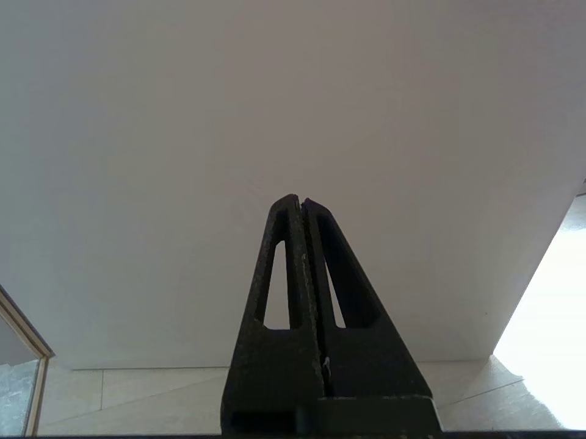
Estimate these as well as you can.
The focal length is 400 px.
| the surface at (344, 81) compared to the surface at (86, 330), nearer | the surface at (344, 81) |
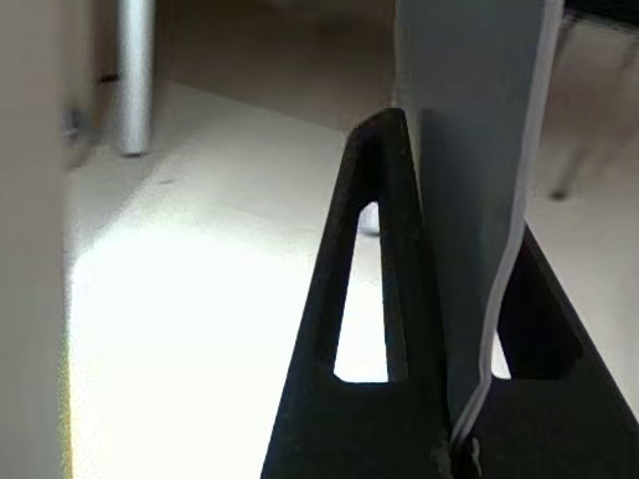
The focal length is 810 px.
| the surface at (238, 372) compared to the surface at (96, 71), nearer | the surface at (238, 372) |
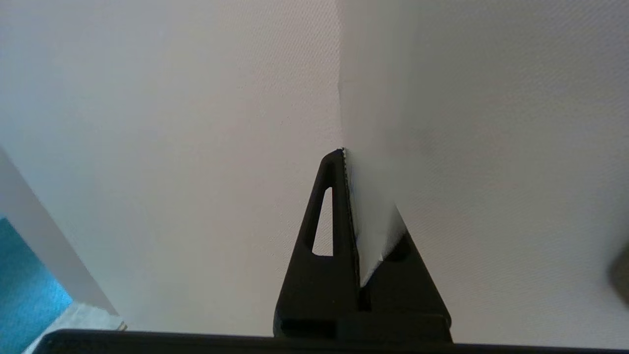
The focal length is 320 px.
| the surface at (101, 308) compared to the surface at (483, 330), nearer | the surface at (483, 330) |
